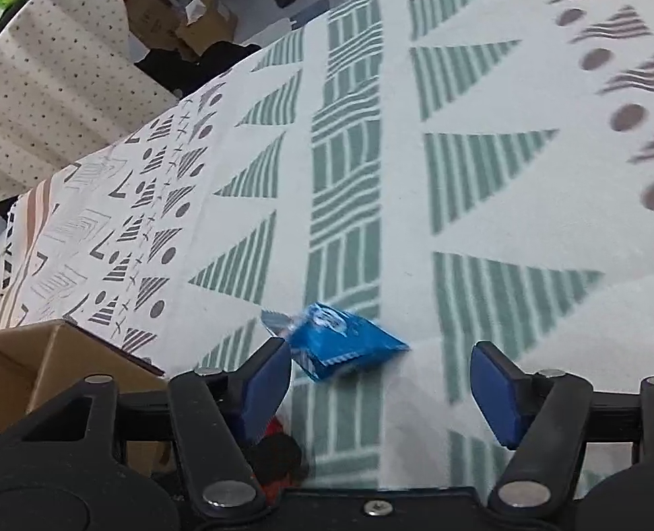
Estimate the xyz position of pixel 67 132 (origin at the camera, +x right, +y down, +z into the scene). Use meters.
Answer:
(-0.482, -0.231, 0.812)

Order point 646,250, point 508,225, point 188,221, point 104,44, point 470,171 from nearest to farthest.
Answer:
1. point 646,250
2. point 508,225
3. point 470,171
4. point 188,221
5. point 104,44

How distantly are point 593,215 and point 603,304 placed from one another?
0.135 ft

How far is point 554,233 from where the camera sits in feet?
0.637

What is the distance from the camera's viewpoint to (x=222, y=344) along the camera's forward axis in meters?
0.290

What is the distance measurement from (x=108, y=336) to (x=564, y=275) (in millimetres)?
351

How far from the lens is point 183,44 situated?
6.184ft

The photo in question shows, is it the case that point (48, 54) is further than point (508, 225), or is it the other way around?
point (48, 54)

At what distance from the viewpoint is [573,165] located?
0.664ft

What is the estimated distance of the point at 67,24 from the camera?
0.751 metres

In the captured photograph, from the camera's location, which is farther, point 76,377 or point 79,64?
point 79,64

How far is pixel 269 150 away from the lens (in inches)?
14.73

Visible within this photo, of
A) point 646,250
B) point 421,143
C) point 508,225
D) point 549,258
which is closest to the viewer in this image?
point 646,250

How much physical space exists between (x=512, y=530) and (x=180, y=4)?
315.9cm

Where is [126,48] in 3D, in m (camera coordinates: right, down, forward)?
(-0.408, -0.420, 0.876)

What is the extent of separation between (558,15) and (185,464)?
0.299m

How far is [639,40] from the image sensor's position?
0.675 ft

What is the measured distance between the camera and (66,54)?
764 mm

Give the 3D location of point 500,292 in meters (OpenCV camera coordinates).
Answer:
(0.071, 0.012, 0.198)

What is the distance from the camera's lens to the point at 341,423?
214 millimetres

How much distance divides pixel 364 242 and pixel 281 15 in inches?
69.65

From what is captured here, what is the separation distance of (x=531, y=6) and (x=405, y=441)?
0.266 meters

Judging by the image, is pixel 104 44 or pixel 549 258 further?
pixel 104 44
